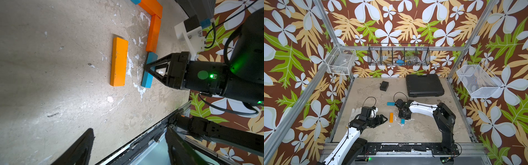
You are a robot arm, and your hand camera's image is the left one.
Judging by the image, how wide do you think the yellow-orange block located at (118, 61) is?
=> 0.031 m
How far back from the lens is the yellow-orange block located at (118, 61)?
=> 0.180 m
